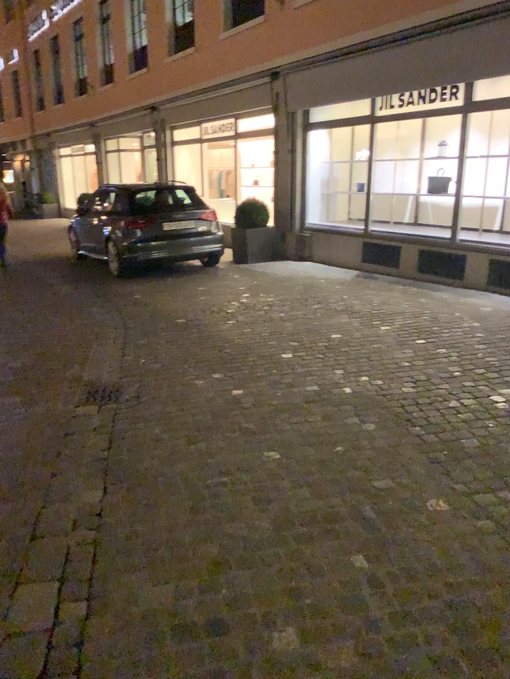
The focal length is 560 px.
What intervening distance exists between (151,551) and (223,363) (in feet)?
7.69

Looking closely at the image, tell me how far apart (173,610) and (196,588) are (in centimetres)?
12

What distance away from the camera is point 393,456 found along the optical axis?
2887mm

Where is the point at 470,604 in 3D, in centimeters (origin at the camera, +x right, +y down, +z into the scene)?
(72, 90, 187)

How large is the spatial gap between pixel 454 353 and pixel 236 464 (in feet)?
7.65

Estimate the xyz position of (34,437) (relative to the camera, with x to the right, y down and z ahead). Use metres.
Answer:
(-1.26, 0.61, 3.23)

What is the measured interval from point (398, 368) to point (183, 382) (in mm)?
1581

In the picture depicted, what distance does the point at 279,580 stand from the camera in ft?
6.57

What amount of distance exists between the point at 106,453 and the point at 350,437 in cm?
133

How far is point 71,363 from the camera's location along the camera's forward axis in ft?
15.0

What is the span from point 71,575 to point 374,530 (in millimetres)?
1184

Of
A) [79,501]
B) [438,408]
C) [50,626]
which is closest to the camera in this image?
[50,626]

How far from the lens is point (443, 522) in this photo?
7.64ft

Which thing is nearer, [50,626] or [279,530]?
[50,626]

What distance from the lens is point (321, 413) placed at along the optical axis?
11.3ft

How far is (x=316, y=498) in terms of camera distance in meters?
2.52

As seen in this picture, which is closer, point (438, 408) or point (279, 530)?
point (279, 530)

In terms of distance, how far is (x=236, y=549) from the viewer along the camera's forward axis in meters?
2.19

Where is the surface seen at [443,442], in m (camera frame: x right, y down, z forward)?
(1.02, 0.60, 3.02)

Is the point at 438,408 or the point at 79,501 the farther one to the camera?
the point at 438,408

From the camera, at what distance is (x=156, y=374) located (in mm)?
4285

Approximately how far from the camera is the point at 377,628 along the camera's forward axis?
1.77 meters

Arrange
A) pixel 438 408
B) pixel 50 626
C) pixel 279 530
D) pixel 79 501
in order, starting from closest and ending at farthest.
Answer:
1. pixel 50 626
2. pixel 279 530
3. pixel 79 501
4. pixel 438 408
